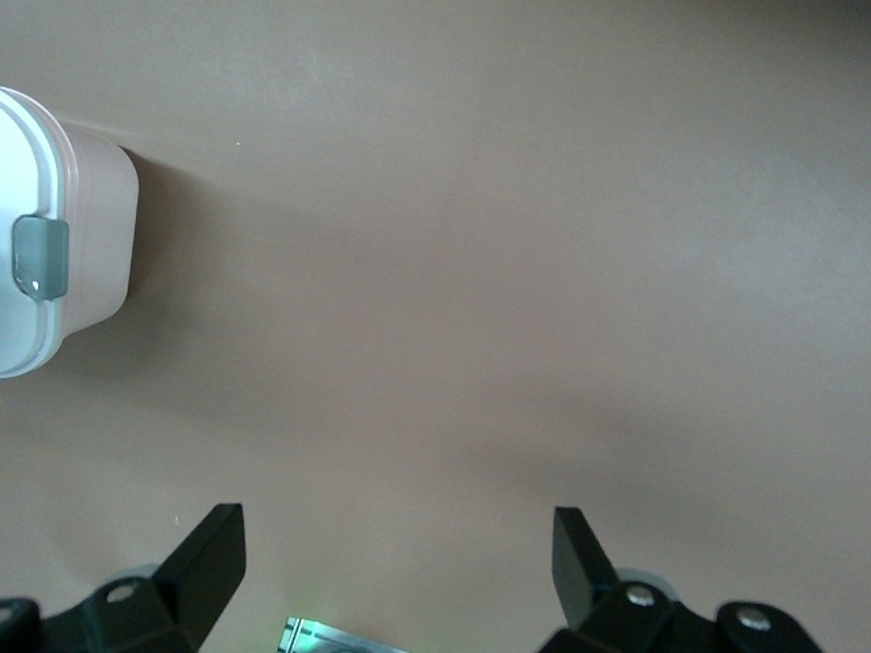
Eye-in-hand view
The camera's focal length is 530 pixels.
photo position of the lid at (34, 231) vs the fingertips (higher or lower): higher
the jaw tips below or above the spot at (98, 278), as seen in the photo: below
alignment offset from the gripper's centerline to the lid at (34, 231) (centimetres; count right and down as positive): (-30.4, -10.6)
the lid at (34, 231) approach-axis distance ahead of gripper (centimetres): 26.2
